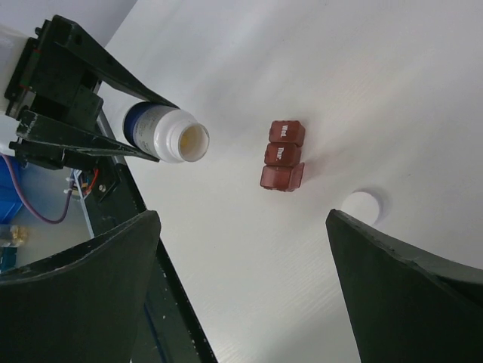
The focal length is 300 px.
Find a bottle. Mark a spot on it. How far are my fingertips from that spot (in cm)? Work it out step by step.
Where the fingertips would meet: at (242, 216), depth ≈ 14.9 cm
Bottle: at (167, 132), depth ≈ 25.7 cm
Forward = object depth − fingertip depth = 25.7 − 14.9 = 10.8 cm
Right of the fingertips ≈ -6.6 cm
Down from the fingertips ≈ -6.1 cm
Straight-line distance = √(forward² + right² + down²) = √(10.8² + (-6.6)² + (-6.1)²) = 14.1 cm
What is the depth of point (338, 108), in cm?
35.3
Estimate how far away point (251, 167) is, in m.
0.403
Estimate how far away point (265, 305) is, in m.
0.349
